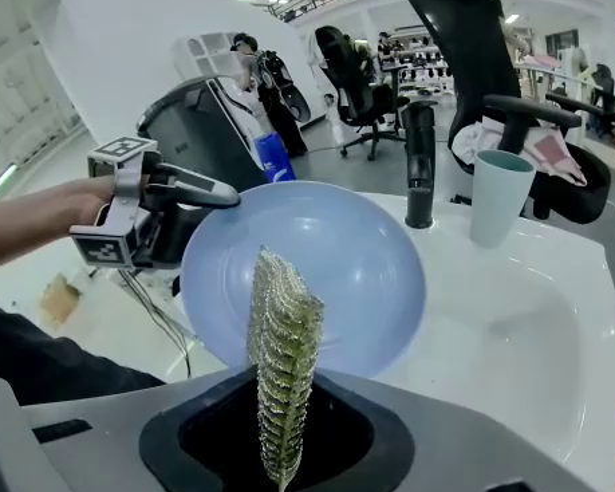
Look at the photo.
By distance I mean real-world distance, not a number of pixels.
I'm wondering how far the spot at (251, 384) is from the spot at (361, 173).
Approximately 69.7 in.
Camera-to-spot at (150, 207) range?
Approximately 7.5 in.
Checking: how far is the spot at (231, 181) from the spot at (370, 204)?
Approximately 48.6 in.
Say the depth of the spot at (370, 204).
Approximately 10.1 in.
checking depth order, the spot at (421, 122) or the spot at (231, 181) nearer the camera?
The spot at (421, 122).
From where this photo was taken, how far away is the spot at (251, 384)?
Approximately 2.8 in.
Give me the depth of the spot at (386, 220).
Approximately 9.7 in.
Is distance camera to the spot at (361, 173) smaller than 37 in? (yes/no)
No.
